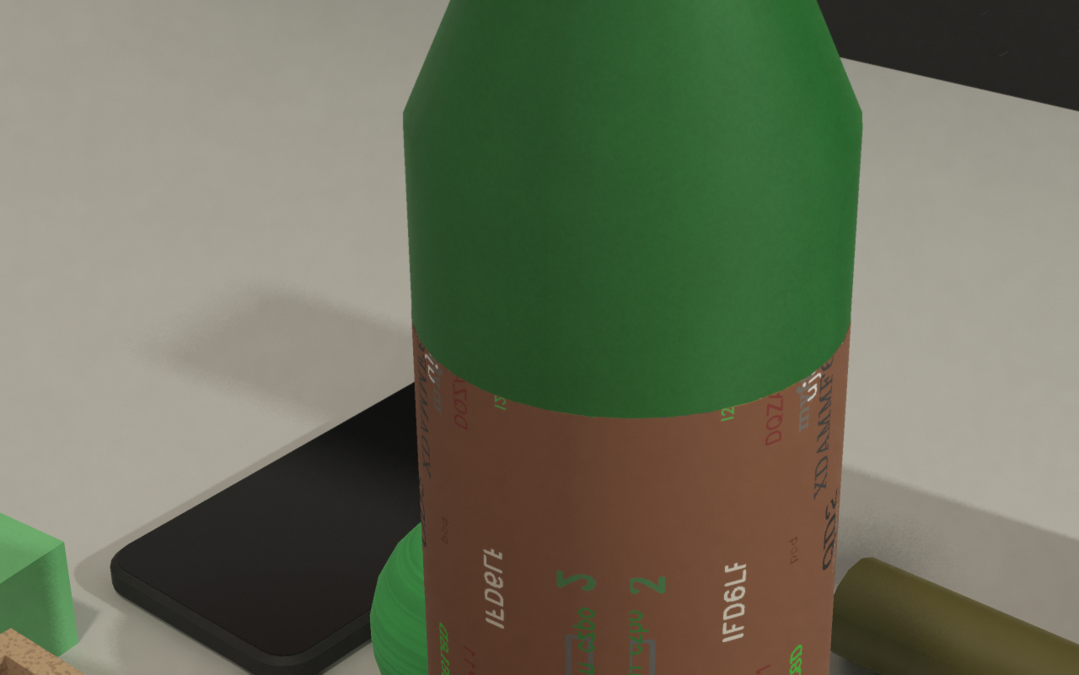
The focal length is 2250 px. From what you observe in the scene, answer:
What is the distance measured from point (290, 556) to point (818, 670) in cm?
19.8

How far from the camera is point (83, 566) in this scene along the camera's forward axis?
1.914 feet

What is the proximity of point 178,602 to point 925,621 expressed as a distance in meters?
0.182

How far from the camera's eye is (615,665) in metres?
0.383

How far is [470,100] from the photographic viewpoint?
0.350 m

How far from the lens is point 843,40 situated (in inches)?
34.11

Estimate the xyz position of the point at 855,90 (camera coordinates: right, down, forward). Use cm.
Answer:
(11.8, -9.2, 84.2)

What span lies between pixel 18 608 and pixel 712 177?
0.259m

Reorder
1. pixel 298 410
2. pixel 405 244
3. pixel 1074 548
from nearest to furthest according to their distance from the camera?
pixel 1074 548
pixel 298 410
pixel 405 244

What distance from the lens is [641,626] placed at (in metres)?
0.378

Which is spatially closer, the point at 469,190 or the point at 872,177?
the point at 469,190

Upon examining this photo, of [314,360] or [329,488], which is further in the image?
[314,360]

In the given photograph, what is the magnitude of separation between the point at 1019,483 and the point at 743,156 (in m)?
0.294

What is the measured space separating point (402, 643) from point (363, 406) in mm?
166

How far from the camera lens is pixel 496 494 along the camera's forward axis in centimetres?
37.5

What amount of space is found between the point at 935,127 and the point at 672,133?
491mm

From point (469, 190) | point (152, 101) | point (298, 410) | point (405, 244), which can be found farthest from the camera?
point (152, 101)

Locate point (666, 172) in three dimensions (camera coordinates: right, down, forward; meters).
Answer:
(0.019, -0.025, 0.340)

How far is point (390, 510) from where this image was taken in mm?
589

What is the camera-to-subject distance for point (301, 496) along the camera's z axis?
0.595 meters

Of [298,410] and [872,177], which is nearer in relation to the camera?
[298,410]

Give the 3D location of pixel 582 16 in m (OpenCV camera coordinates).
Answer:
(0.007, -0.048, 0.338)

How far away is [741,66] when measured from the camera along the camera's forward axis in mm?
342
